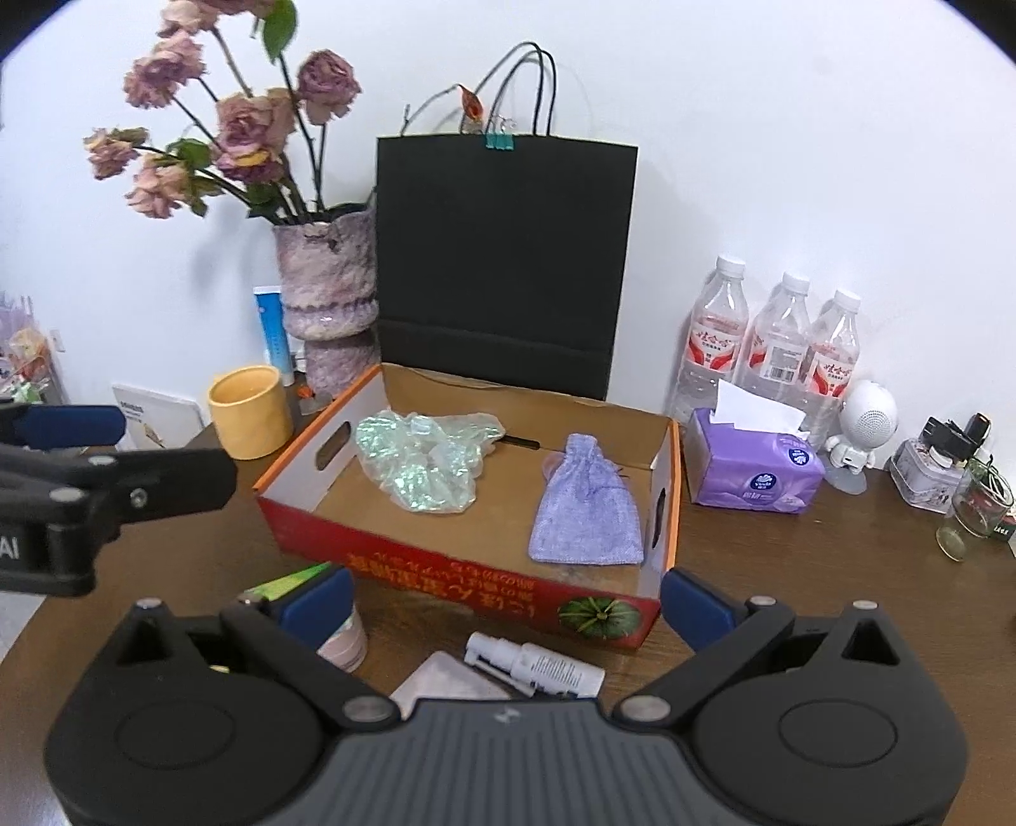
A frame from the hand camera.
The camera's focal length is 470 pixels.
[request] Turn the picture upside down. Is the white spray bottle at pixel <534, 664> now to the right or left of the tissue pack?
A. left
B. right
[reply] B
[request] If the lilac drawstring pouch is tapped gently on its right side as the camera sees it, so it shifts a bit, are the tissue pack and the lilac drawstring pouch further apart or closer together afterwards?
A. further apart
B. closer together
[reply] A
